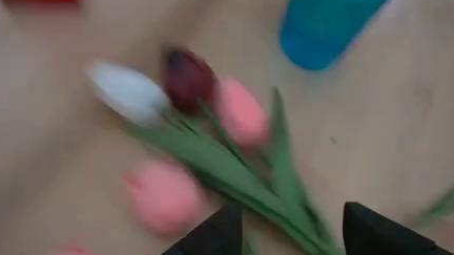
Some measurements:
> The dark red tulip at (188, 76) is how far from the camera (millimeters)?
219 millimeters.
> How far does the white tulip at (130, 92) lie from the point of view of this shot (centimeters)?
20.7 centimeters.
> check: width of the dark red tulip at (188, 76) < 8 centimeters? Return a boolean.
True
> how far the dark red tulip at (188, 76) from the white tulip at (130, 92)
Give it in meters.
0.037 meters.
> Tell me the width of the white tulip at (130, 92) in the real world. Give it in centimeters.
3.0 centimeters.
